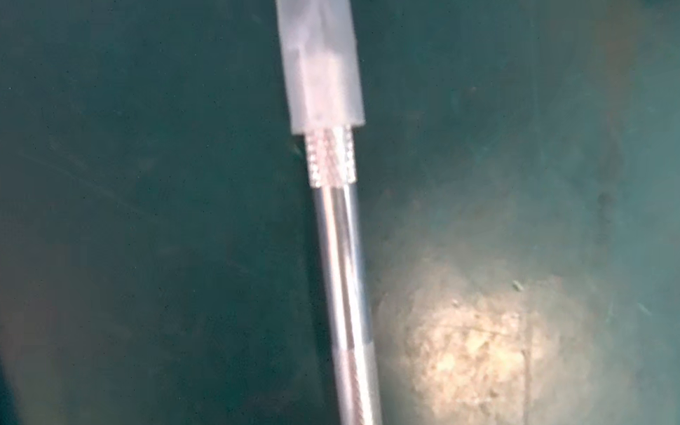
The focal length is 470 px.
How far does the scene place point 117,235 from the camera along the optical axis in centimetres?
8.6

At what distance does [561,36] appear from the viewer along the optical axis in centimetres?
8.7

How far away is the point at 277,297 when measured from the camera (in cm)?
9.0

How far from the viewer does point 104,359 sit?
89mm

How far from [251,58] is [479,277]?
0.058 metres

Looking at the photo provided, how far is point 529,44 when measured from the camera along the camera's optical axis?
86 mm

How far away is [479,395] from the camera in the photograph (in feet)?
0.312

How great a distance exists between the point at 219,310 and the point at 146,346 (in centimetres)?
1.5

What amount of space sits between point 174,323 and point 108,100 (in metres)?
0.039

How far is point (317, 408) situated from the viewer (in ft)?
0.306

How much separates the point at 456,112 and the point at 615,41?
0.033 m

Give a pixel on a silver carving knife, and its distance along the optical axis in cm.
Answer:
(348, 282), 8.6 cm

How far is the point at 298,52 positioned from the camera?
0.264 feet

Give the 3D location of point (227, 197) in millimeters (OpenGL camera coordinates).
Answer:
(-20, 2, -87)

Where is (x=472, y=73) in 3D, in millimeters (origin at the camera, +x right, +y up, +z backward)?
(25, 24, -86)
